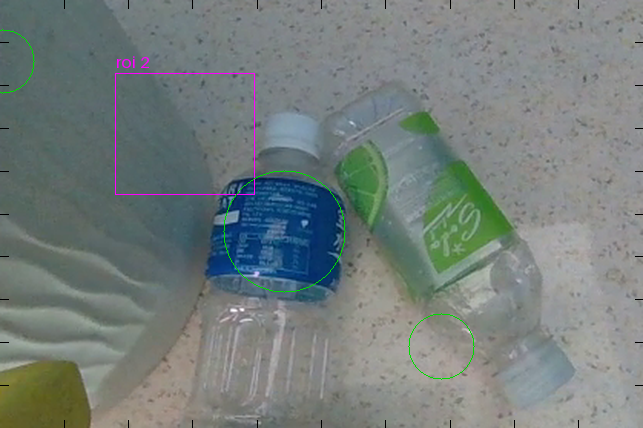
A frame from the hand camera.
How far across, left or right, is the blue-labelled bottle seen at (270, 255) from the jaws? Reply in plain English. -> Roughly 4.7 cm to the left for the blue-labelled bottle seen at (270, 255).
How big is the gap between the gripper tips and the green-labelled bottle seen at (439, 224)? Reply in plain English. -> About 17.6 cm from the green-labelled bottle seen at (439, 224).
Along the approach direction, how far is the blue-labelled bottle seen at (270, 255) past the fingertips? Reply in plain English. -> That'd be 15.2 cm.
